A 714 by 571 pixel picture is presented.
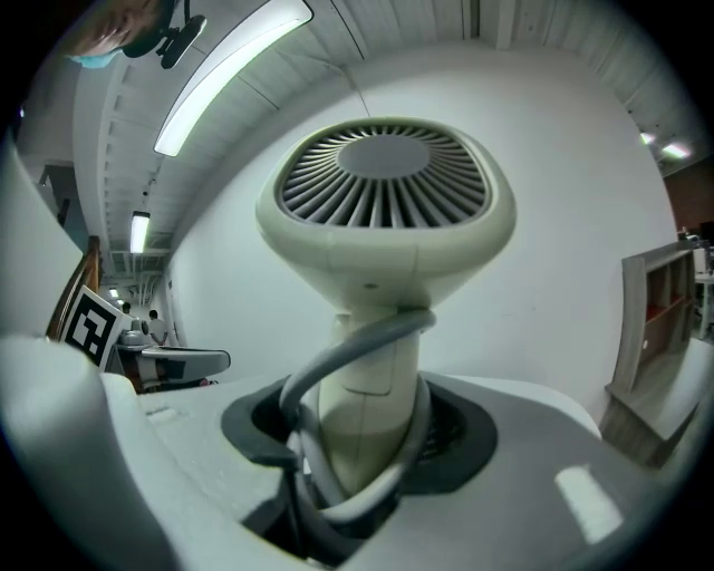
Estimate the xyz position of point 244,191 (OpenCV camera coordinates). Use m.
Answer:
(-0.815, -0.687, 0.999)

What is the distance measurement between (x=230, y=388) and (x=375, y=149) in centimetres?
13.8

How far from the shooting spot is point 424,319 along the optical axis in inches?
2.74

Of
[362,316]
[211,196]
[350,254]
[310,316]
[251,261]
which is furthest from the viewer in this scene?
[211,196]

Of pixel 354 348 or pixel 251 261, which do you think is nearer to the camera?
pixel 354 348

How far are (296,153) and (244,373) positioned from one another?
1.555 m

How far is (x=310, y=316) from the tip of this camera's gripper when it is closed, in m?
0.749

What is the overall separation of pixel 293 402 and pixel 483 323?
2.231 feet

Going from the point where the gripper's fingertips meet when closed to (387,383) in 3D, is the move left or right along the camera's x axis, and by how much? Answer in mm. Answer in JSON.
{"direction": "right", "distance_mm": 21}

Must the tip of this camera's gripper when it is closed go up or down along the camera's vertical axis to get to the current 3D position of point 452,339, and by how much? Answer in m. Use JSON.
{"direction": "down", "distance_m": 0.152}

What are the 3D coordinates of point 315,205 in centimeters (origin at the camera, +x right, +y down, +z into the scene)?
(-1.7, -3.3, 6.6)

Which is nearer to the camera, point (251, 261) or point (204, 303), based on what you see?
point (251, 261)

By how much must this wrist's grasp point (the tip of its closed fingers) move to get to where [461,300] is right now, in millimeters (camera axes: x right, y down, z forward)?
(388, 3, 448)

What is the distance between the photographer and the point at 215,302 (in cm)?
121.9

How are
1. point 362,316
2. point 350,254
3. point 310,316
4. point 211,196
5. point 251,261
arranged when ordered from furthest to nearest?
point 211,196 → point 251,261 → point 310,316 → point 362,316 → point 350,254

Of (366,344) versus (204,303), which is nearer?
(366,344)

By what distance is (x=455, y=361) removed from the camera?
565 millimetres

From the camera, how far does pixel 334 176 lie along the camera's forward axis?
7.1cm

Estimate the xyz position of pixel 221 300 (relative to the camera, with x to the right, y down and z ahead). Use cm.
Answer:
(-112.0, 12.6, 117.1)

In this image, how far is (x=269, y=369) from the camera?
3.212 feet

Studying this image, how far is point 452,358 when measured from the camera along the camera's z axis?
1.870 ft

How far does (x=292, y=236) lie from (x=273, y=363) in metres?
1.152

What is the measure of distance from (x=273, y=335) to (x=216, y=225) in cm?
111.2

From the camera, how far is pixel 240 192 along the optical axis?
3.360ft

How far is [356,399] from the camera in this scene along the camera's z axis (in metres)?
0.067

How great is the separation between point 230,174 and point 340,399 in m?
1.803

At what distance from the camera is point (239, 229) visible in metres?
1.027
